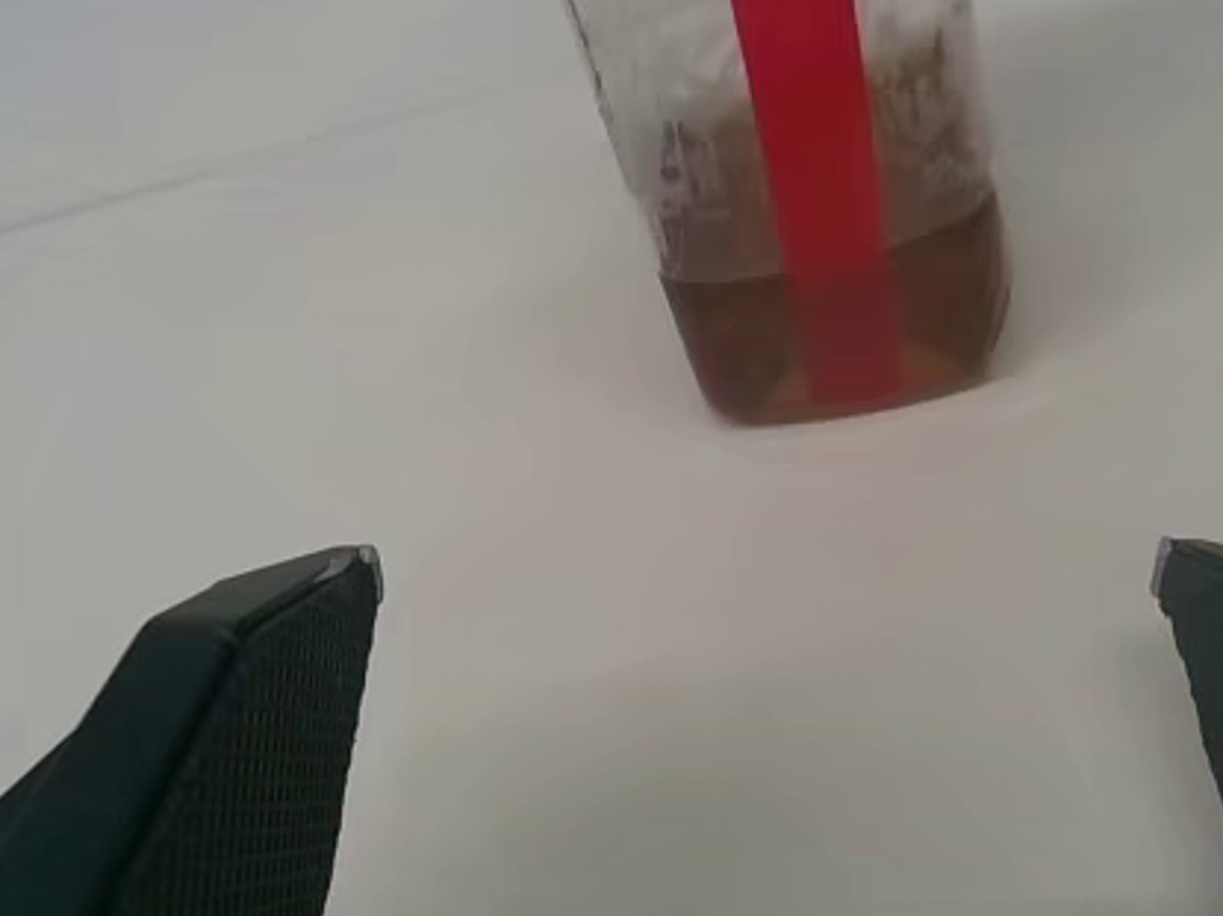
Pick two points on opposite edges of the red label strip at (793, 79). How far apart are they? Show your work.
Actual size ≈ 1.3 cm
Edge pixels: (752, 88), (862, 65)
Size in pixels = √((862 − 752)² + (88 − 65)²) = 112 px
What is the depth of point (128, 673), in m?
0.07
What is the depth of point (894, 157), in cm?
14.0
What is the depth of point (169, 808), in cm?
6.3
